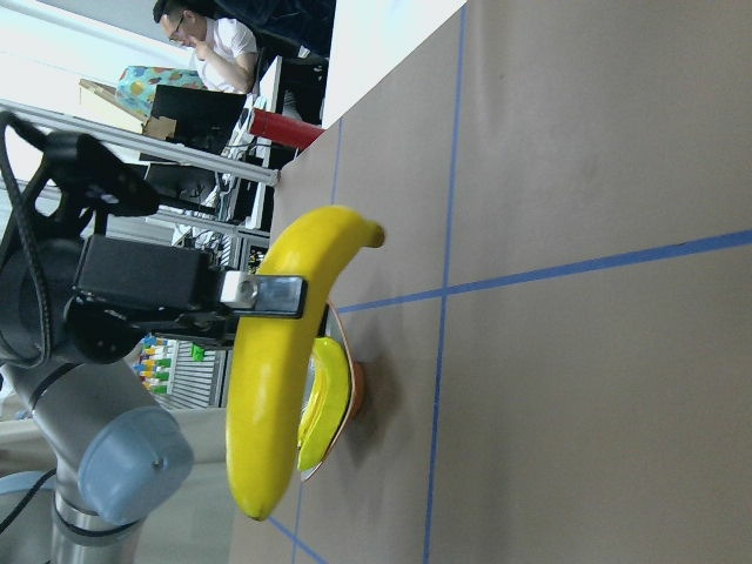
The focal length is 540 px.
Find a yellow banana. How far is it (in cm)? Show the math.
Position in the image: (327, 410)
Edge pixels: (317, 463), (336, 342)
Size in pixels = sqrt((336 - 317)^2 + (463 - 342)^2) = 122 px
Actual size: about 17.5 cm
Depth = focal length * actual size / size in pixels = 540 * 17.5 / 122 = 77.5 cm
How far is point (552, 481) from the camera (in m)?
0.487
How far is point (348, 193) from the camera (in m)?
1.005
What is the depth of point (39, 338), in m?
0.334
